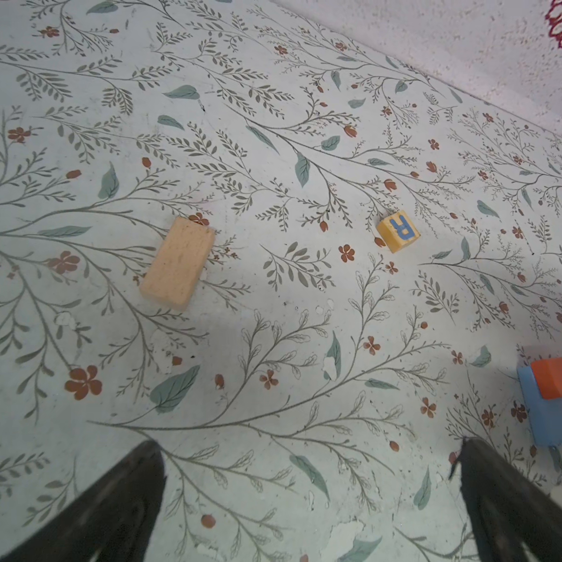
Question: what sideways move puts the gripper in line with the blue block at (552, 430)?
A) 0.20 metres left B) 0.20 metres right
Answer: B) 0.20 metres right

Question: Forward distance along the approach axis, fingertips to the long tan wood block at (171, 277)?
A) 0.21 metres B) 0.08 metres C) 0.13 metres D) 0.35 metres
Answer: C) 0.13 metres

Question: How far does the long tan wood block at (171, 277) sit to either side of the jaws?
A) 0.09 metres left B) 0.09 metres right
Answer: A) 0.09 metres left

Question: Tell me the distance between the camera and the blue block at (552, 430).
A) 0.16 metres B) 0.26 metres
Answer: B) 0.26 metres

